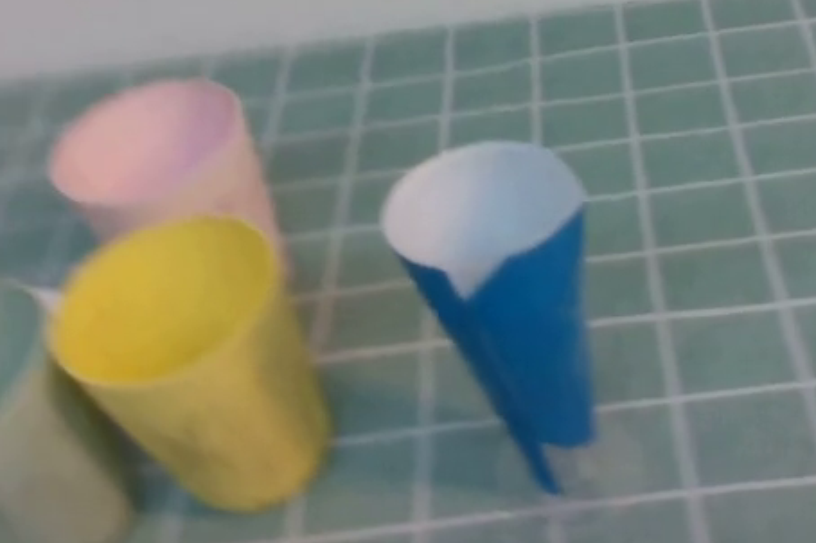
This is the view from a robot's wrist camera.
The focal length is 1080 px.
How long does the yellow cup @ (177, 329) measure from end to end? A rough figure will do. Answer in a sentence.
Answer: The length of the yellow cup @ (177, 329) is about 0.10 meters.
Tell me the width of the yellow cup @ (177, 329) in the real world. A rough figure will do. Answer in a sentence.
Answer: The breadth of the yellow cup @ (177, 329) is about 0.06 meters.
Which sits further from the lens, the yellow cup @ (177, 329) or the pink cup @ (164, 150)? Answer in a sentence.
Answer: Given the pink cup @ (164, 150) and the yellow cup @ (177, 329), the farther one from the lens is the pink cup.
